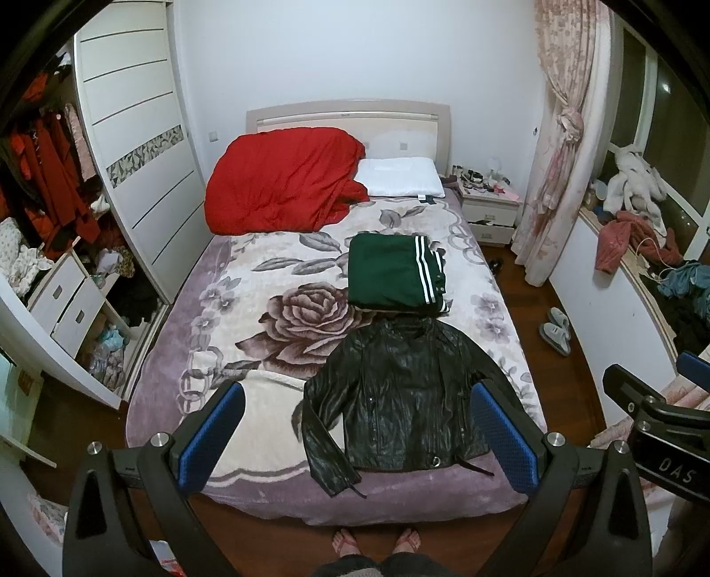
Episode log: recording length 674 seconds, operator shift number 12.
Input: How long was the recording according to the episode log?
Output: The recording was 674 seconds long.
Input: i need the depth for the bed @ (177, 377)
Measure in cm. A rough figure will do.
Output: approximately 82 cm
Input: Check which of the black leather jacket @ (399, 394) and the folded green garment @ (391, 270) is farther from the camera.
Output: the folded green garment
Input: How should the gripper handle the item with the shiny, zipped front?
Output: Grip it gently, avoiding the zips
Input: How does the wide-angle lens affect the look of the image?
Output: It bends straight lines and darkens the corners
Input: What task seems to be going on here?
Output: Folding clothes on a bed
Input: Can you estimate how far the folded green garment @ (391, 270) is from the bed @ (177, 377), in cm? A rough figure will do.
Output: approximately 86 cm
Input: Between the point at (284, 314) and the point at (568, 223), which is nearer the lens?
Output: the point at (284, 314)
